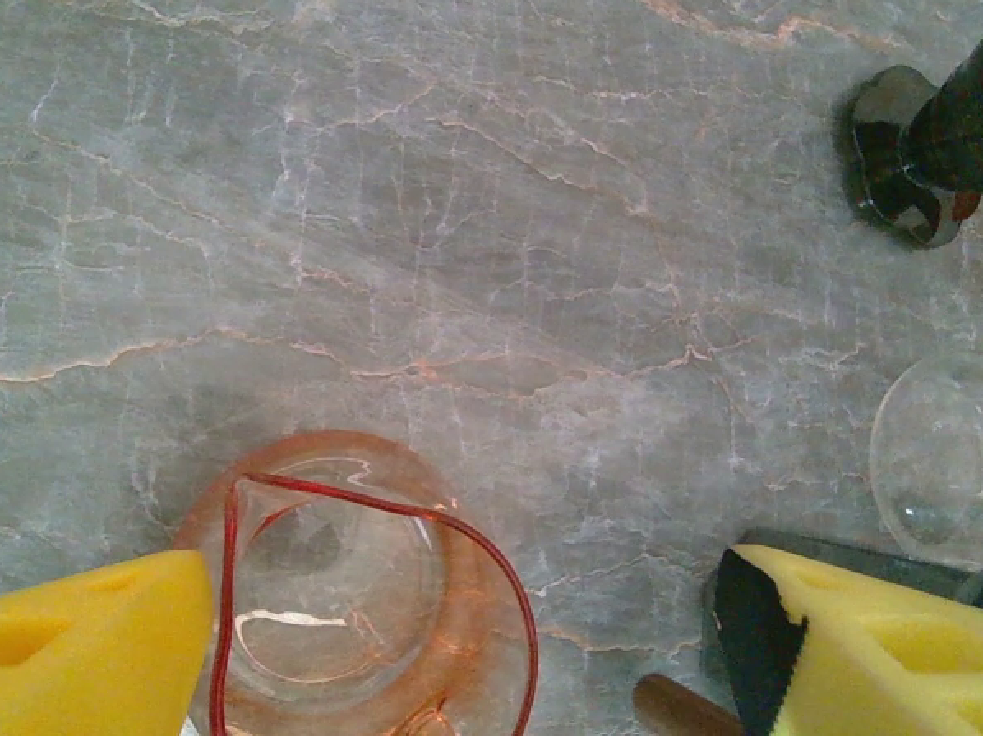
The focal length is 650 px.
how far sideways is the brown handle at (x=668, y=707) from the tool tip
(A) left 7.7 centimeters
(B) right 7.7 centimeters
(B)
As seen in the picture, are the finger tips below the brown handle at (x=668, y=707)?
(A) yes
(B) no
(B)
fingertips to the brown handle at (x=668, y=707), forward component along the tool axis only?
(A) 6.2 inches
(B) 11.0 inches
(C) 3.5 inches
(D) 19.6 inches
(C)
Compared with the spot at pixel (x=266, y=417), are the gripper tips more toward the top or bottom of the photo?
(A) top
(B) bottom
(B)
